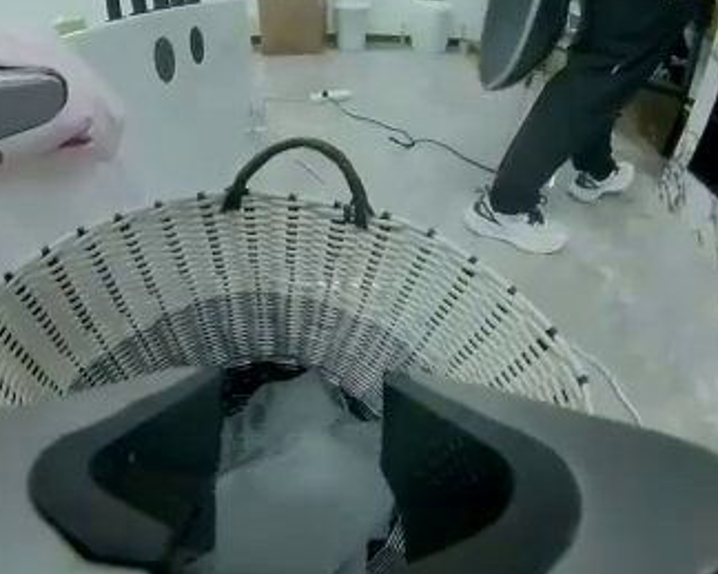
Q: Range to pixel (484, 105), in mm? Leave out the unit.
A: 1707
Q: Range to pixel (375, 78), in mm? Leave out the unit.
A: 1980
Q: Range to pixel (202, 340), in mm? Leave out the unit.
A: 375
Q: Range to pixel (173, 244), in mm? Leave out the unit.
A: 293
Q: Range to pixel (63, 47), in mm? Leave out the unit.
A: 257
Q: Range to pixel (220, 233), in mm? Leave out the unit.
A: 309
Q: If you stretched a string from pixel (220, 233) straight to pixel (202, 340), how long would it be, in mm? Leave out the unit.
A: 143
